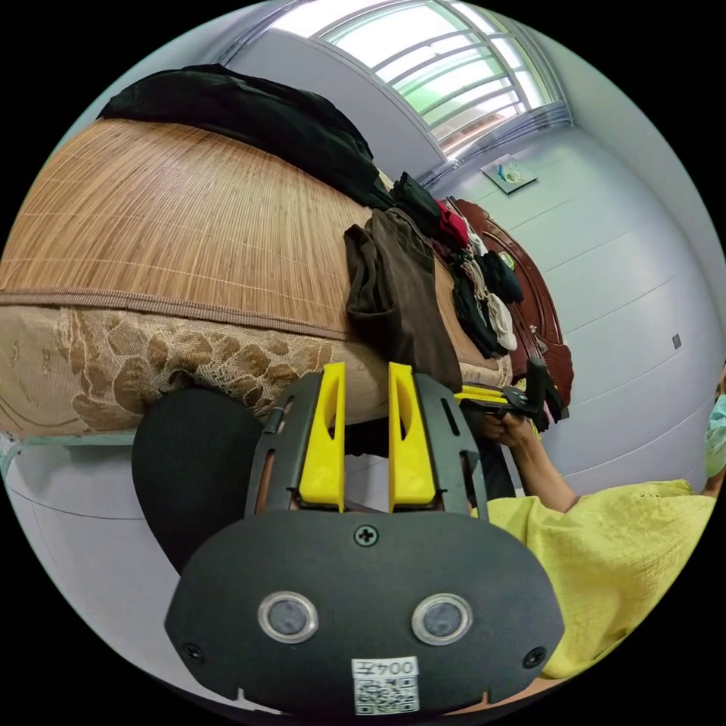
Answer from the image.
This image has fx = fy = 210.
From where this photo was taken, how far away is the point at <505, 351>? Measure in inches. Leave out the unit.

58.6

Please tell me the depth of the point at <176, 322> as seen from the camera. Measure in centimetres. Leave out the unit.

16.2

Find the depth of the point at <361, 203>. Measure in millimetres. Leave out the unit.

689

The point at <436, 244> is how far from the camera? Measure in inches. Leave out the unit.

58.5

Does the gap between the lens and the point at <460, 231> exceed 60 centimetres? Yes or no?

yes

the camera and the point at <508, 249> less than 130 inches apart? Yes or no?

yes

